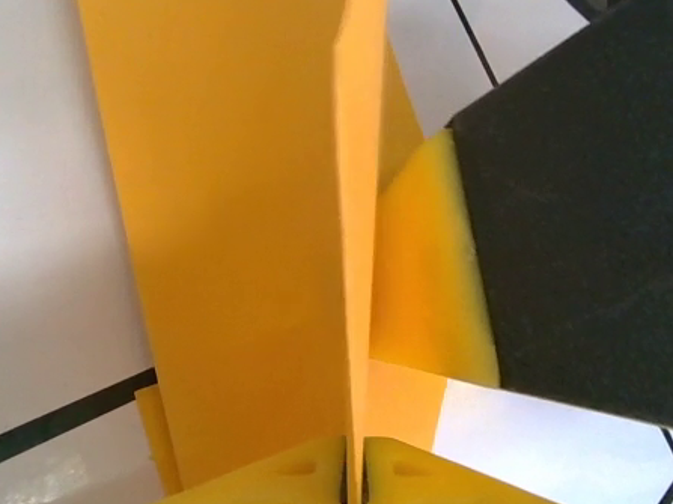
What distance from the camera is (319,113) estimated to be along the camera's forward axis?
0.447 ft

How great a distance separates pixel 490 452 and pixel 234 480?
9.0 cm

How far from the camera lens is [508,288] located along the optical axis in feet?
0.24

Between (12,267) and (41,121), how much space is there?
0.03m

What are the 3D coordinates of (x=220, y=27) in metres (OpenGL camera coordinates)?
(-0.026, 0.050, -0.132)

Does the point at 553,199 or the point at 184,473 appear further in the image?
the point at 184,473

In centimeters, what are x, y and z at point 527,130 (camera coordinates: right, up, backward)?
(2.4, 1.5, -7.4)

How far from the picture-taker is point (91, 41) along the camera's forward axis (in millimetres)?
119

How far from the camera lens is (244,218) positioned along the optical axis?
122 mm

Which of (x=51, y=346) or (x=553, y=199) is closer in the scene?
(x=553, y=199)

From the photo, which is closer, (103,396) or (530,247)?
(530,247)

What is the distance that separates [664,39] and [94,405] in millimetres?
99

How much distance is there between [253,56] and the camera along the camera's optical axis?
0.13 meters

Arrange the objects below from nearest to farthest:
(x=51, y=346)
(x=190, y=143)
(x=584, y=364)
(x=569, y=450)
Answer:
(x=584, y=364) < (x=51, y=346) < (x=190, y=143) < (x=569, y=450)

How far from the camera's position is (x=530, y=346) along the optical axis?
2.87 inches

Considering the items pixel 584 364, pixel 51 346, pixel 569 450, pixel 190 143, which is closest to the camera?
pixel 584 364

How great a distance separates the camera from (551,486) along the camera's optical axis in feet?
0.51

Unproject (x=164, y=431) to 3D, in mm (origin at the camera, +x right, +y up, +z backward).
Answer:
(-30, -32, -105)

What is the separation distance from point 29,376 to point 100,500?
0.075 feet

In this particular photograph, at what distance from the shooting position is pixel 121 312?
108 mm

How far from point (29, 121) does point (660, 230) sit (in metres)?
0.10

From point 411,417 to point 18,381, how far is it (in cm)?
8.1

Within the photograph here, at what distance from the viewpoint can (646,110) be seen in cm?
6.7
